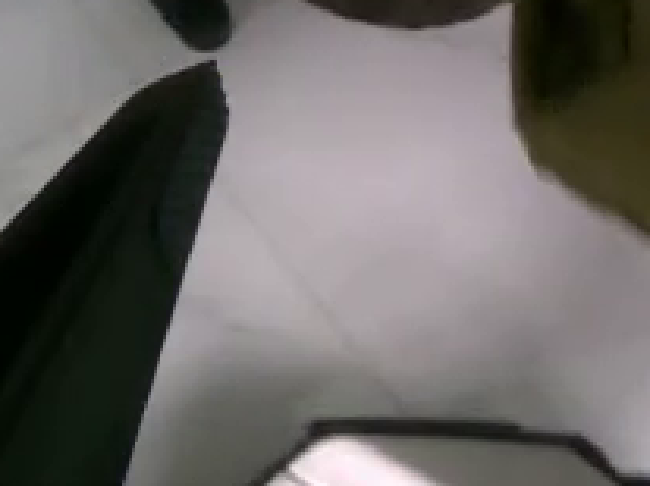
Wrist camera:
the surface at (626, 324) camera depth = 847 millimetres
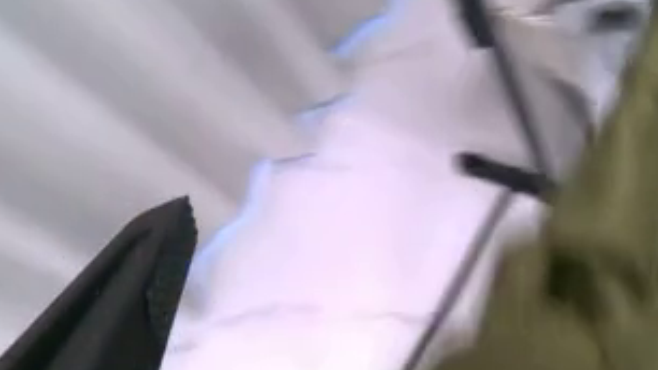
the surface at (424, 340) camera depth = 1224 millimetres
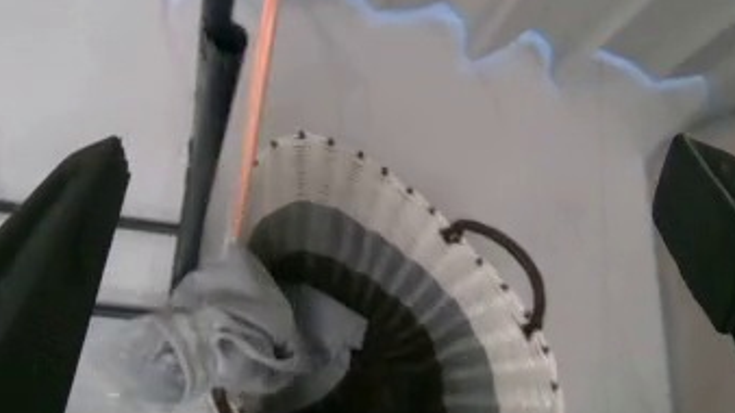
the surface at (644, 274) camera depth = 1373 millimetres
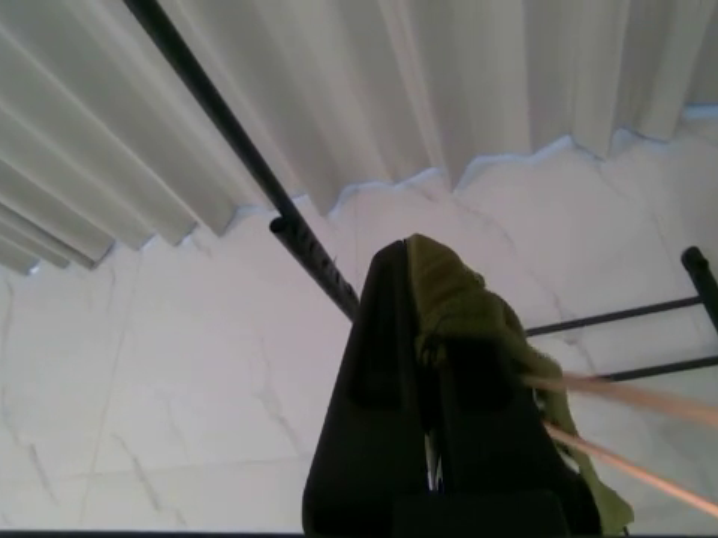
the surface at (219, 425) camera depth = 1319 millimetres
